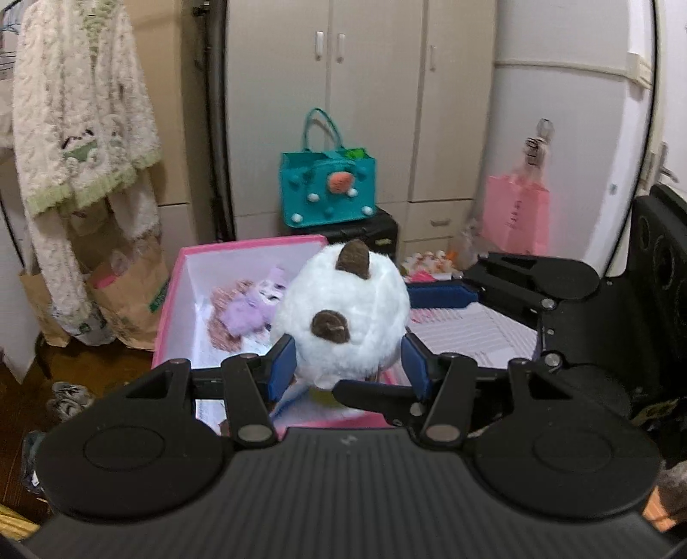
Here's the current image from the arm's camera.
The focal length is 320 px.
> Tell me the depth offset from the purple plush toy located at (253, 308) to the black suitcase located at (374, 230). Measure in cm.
65.6
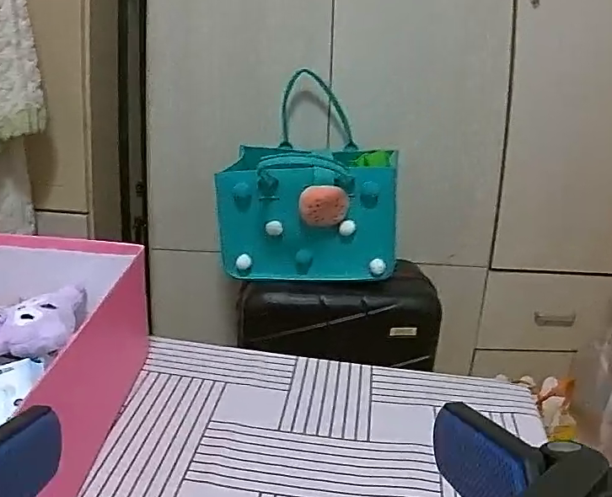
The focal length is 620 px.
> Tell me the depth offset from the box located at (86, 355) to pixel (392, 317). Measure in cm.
67.5
